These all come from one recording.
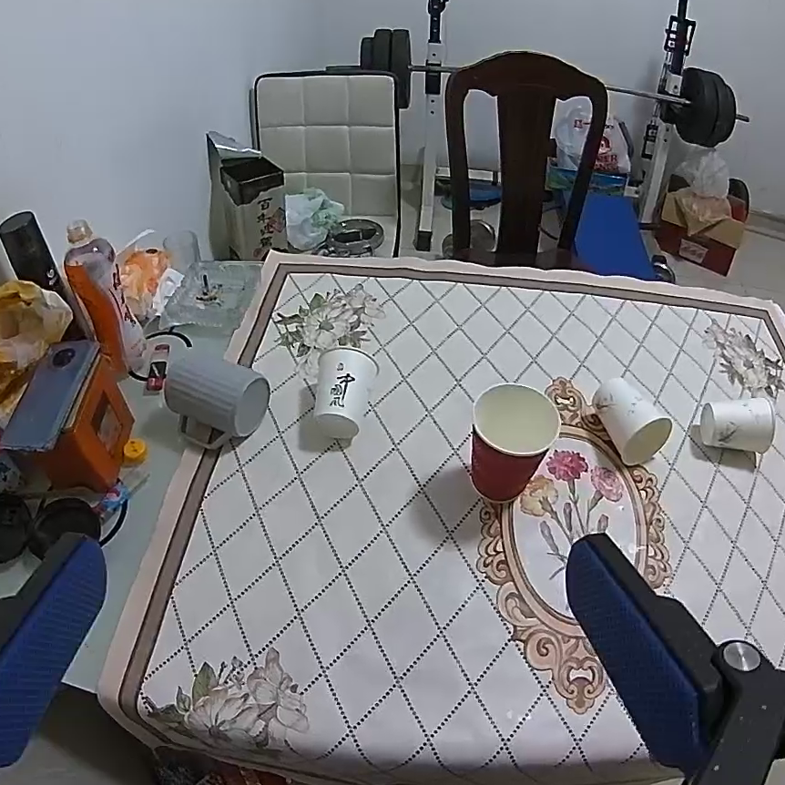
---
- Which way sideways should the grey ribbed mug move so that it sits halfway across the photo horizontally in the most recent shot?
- Right.
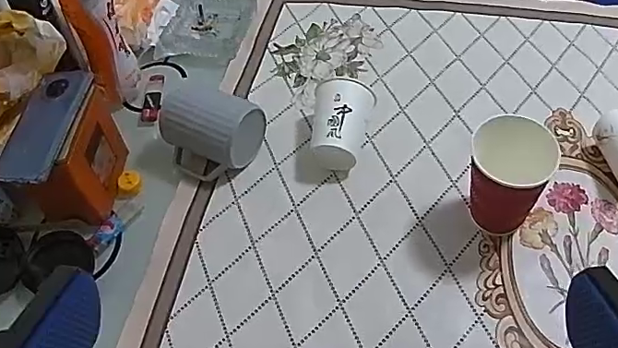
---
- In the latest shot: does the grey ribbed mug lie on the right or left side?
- Left.
